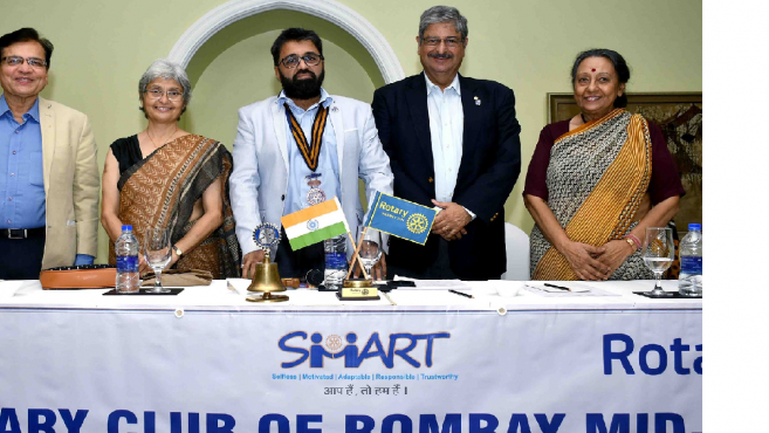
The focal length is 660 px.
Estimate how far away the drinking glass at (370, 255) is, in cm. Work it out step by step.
Opposite edges: (369, 229), (371, 276)
True span ~ 12.6 cm
Span in pixels = sqrt((371 - 369)**2 + (276 - 229)**2) = 47 px
Distance from the camera = focal length * true span / span in pixels = 660 * 12.6 / 47 = 176.9 cm
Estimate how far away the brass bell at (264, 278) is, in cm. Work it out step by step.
Opposite edges: (267, 249), (267, 302)
True span ~ 12.7 cm
Span in pixels = 302 - 249 = 53 px
Distance from the camera = focal length * true span / span in pixels = 660 * 12.7 / 53 = 158.2 cm
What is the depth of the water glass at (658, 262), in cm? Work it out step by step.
Opposite edges: (659, 226), (659, 297)
True span ~ 17.7 cm
Span in pixels = 297 - 226 = 71 px
Distance from the camera = focal length * true span / span in pixels = 660 * 17.7 / 71 = 164.5 cm
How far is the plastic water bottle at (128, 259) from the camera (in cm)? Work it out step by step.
Opposite edges: (126, 224), (127, 293)
True span ~ 17.8 cm
Span in pixels = sqrt((127 - 126)**2 + (293 - 224)**2) = 69 px
Distance from the camera = focal length * true span / span in pixels = 660 * 17.8 / 69 = 170.3 cm
